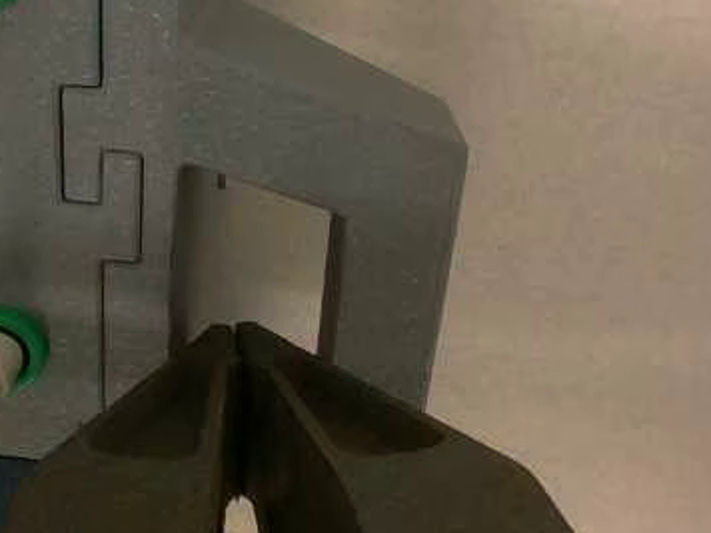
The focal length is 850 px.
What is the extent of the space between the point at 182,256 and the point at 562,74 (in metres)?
0.08

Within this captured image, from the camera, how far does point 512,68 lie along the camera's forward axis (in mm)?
155

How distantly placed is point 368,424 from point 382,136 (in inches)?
1.35

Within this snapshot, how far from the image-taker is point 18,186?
0.11 m

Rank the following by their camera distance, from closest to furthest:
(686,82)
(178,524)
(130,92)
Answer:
(178,524), (130,92), (686,82)

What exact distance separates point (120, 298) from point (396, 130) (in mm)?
44

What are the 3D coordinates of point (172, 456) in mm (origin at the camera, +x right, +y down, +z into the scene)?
(-19, 20, 88)

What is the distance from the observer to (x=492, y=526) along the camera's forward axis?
7.9cm

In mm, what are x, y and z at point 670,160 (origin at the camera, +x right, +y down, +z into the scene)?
(54, -19, 163)

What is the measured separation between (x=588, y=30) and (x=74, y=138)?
0.302 feet

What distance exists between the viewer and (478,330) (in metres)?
0.18

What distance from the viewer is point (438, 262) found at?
0.11 m

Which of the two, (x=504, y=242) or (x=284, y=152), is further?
(x=504, y=242)

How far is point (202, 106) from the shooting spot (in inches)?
4.03

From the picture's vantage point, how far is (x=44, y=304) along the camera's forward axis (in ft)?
0.38

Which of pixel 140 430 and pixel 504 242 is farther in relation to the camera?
pixel 504 242

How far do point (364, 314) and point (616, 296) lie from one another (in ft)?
0.25

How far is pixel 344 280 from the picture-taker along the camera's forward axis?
11.5cm

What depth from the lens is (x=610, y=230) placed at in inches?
6.67

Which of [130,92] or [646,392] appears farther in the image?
[646,392]

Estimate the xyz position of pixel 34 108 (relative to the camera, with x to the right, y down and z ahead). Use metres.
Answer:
(-0.040, -0.020, 0.101)

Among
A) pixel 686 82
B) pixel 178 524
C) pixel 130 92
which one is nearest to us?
pixel 178 524

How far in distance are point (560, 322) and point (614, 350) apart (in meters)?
0.01
